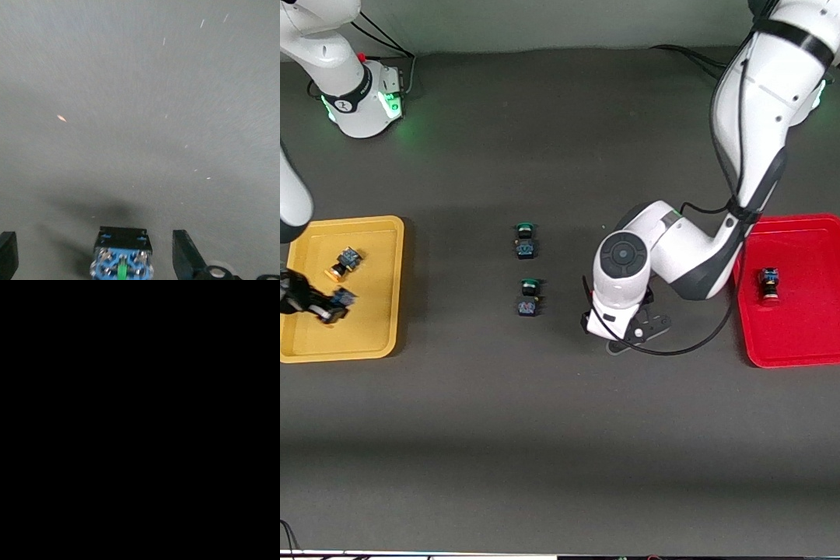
The blue-bodied switch at (123,265) lies at roughly 15.6 cm from the camera.
Measured in 3D, the distance from point (182,58) to the blue-bodied switch at (123,265) is 13.3 cm.
From where the picture was taken, point (115,94) is about 17.3 cm away.
The z-distance from the camera to point (182,58) is 17.3 cm.
The range from the camera to point (70,214) is 17.9 cm.
Between point (138,16) and point (17,10), the distance is 7.6 cm.
From the viewpoint of this photo, point (138,16) is 16.8 cm away.
Point (91,112) has a depth from the camera of 17.3 cm.
